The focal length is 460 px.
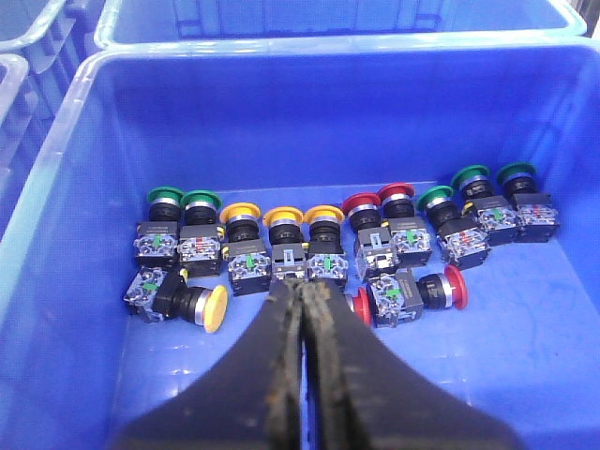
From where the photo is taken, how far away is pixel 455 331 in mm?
385

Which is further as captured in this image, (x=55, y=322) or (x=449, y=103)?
(x=449, y=103)

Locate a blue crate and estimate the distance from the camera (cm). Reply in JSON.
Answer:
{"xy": [84, 309], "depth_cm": 30.3}

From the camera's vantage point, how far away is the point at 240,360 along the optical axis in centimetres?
7.7

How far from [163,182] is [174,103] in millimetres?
92

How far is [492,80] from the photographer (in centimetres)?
40.5

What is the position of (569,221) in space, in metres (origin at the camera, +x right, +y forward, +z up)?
(0.249, 0.429, -0.016)

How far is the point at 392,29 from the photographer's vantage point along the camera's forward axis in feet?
2.305

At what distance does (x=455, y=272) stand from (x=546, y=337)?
3.59 inches

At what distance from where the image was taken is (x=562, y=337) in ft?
1.256

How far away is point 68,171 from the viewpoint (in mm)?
293

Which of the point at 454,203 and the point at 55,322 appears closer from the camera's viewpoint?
the point at 55,322

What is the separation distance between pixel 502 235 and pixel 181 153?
1.015 feet

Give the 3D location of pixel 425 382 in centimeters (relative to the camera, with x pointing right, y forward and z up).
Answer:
(1.8, 6.8, -2.6)

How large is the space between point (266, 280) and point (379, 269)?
3.81 inches

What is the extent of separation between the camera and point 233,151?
437 mm

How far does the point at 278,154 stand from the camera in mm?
445
